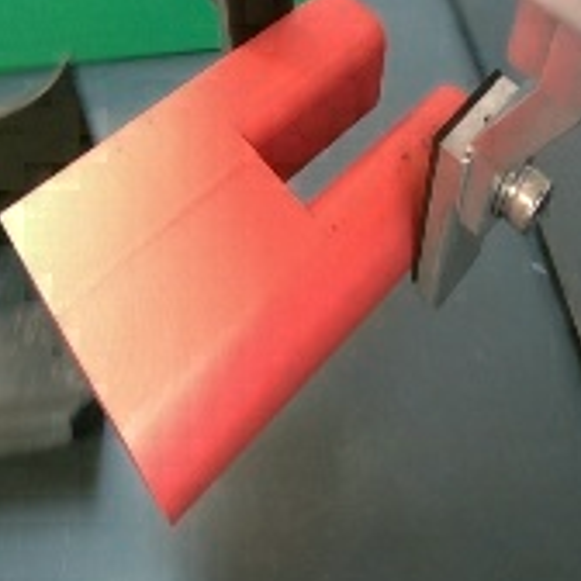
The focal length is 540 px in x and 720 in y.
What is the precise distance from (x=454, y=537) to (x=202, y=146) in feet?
0.48

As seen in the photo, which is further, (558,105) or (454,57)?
(454,57)

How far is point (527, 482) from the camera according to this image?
21.0 centimetres

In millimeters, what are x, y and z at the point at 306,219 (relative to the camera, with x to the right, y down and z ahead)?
(4, -12, 123)

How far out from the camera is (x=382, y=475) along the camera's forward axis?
0.701 ft

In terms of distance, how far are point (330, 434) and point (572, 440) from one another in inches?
3.94

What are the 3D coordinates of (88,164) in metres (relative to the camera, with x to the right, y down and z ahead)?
(-0.047, -0.022, 0.129)

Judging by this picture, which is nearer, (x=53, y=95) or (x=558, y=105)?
(x=558, y=105)

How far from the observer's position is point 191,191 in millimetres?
126

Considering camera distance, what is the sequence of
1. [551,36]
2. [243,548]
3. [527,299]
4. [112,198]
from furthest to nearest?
[527,299] → [243,548] → [112,198] → [551,36]

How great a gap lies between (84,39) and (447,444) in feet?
0.88

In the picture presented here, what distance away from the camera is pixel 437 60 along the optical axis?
32.9 cm

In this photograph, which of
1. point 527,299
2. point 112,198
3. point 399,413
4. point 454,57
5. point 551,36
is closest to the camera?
point 551,36

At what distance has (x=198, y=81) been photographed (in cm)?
14.2

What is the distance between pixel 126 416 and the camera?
0.334 feet

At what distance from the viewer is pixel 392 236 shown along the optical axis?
0.13 metres

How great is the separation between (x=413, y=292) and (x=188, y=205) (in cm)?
15.3

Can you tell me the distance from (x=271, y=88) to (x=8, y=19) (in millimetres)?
242

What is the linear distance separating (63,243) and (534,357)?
0.20 metres

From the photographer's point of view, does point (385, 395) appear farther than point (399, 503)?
Yes

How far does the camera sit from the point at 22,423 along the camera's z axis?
0.19 metres

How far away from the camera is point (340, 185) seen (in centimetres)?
13.0

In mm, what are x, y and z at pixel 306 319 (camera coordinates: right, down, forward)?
(3, 5, 117)
